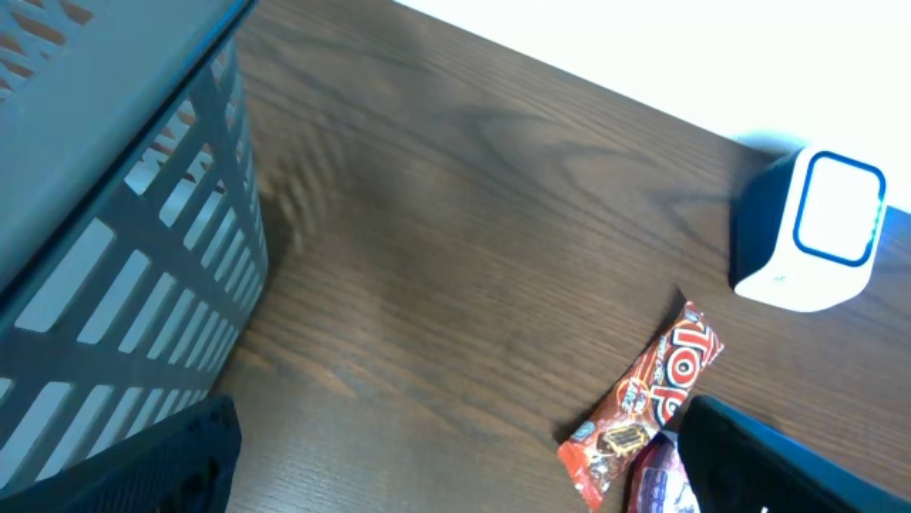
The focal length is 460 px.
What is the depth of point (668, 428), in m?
0.353
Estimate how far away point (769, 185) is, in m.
0.403
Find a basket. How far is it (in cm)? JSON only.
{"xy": [134, 241], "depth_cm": 13.8}
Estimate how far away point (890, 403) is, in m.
0.425
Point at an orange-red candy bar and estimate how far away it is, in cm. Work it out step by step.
Position in the image: (646, 396)
Opposite edges: (574, 482), (705, 322)
Apparent size = √((705 − 574)² + (482 − 322)²) = 207 px
Physical size ≈ 16.3 cm
Distance = focal length × physical size ÷ apparent size = 460 × 16.3 ÷ 207 = 36.2 cm
